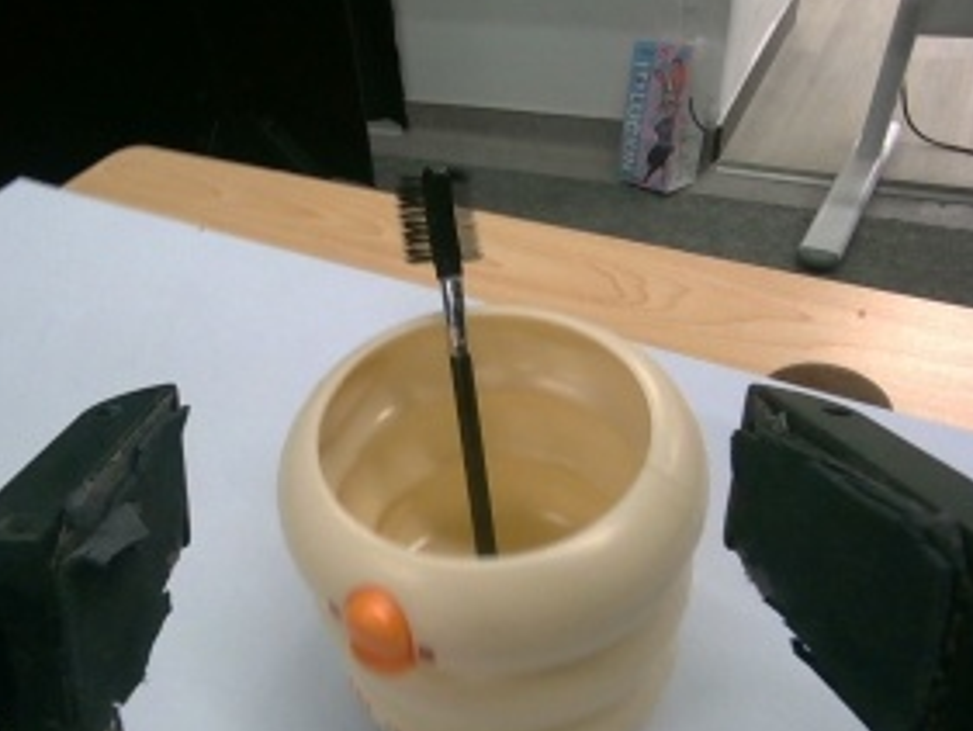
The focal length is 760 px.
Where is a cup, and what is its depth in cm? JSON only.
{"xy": [496, 569], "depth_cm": 15.1}
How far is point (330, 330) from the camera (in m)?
0.370
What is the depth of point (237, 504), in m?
0.302
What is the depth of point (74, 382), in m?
0.374
